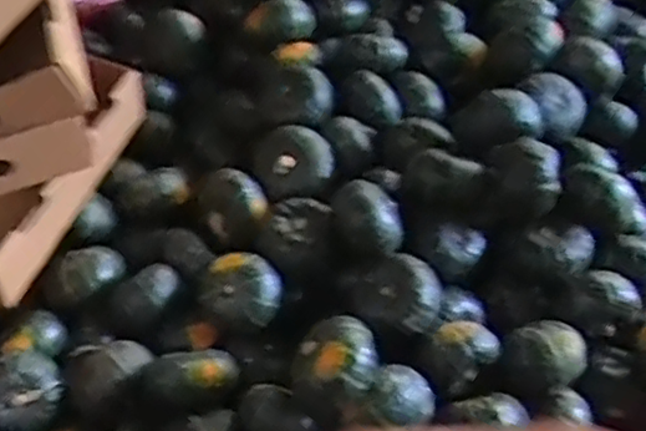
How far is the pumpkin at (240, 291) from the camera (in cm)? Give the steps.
Edges: (198, 291), (282, 291)
Actual size ≈ 9.9 cm
Size in the image = 282 - 198 = 84 px
Focal length ≈ 790 px
Distance = focal length * actual size / size in the image = 790 * 9.9 / 84 = 93.1 cm
